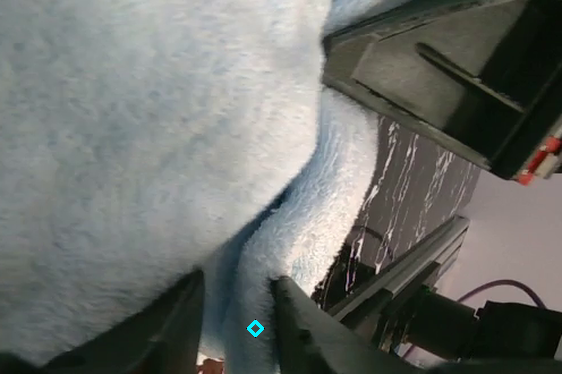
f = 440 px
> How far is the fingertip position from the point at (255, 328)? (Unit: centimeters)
1.7
